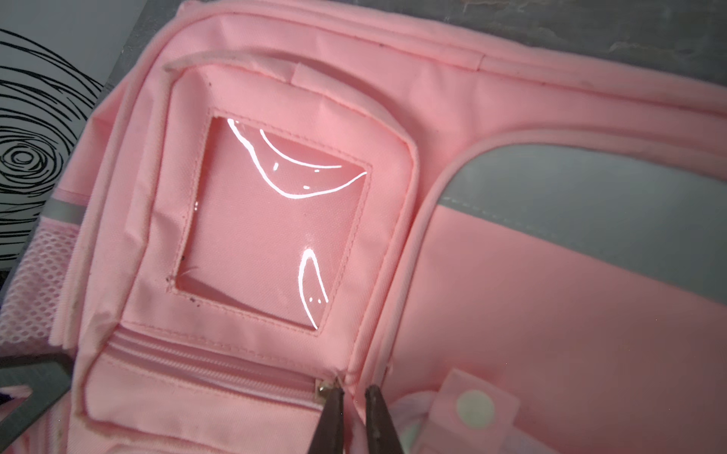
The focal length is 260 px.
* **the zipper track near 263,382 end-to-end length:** 9.5 centimetres.
